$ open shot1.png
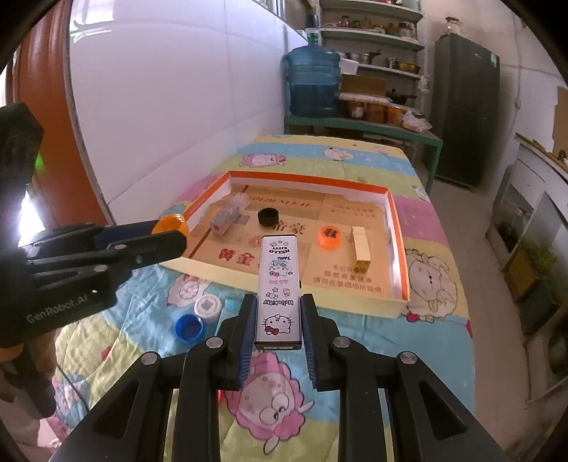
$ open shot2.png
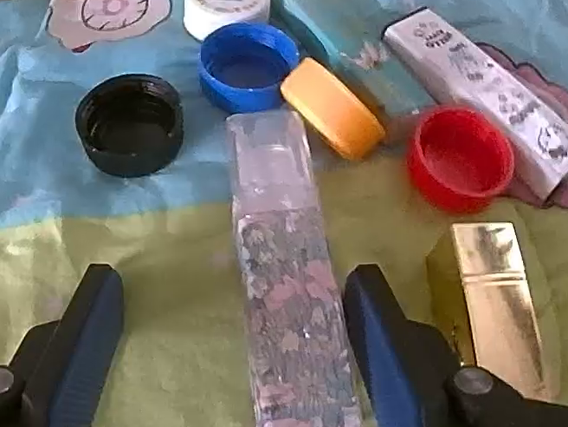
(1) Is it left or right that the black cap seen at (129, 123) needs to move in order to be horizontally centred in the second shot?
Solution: right
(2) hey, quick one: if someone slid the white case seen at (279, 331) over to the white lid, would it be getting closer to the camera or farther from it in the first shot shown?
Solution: farther
